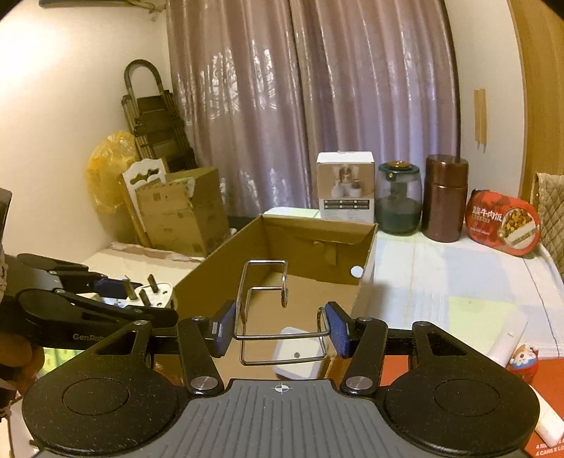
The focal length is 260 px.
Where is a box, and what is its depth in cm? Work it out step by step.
Pixel: (345, 175)
Endpoints: (317, 187), (374, 187)
Size in the image = 374 - 317 = 57 px
Physical size ~ 13.1 cm
Depth = focal length * physical size / size in the image = 260 * 13.1 / 57 = 59.8 cm
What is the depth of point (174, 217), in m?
1.194
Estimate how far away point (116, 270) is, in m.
1.146
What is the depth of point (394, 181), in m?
0.541
